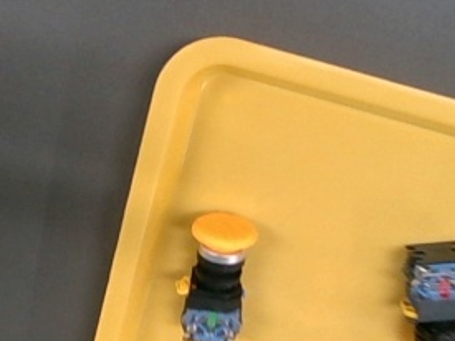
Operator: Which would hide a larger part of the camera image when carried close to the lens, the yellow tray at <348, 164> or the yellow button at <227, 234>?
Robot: the yellow tray
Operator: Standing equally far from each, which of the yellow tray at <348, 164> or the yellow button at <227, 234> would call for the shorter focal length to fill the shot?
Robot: the yellow tray
